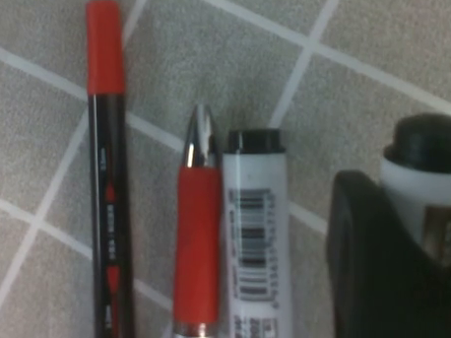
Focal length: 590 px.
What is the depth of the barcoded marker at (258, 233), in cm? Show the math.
Real size ≈ 1.5 cm
Edges: (225, 235), (288, 232)
Size in pixels = √((288 - 225)² + (235 - 232)²) = 63 px
Depth = focal length × real size / size in pixels = 590 × 1.5 / 63 = 14.0 cm
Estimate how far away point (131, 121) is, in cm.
16.8
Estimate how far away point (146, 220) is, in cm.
16.6
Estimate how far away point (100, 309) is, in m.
0.160
